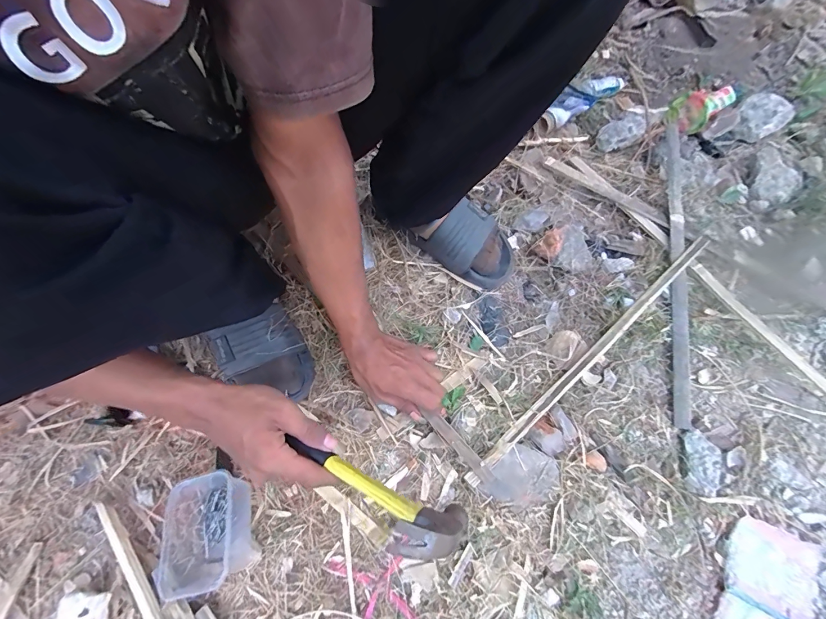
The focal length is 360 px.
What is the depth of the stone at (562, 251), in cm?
56.0
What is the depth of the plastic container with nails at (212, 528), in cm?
39.3
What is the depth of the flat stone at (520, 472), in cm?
42.8
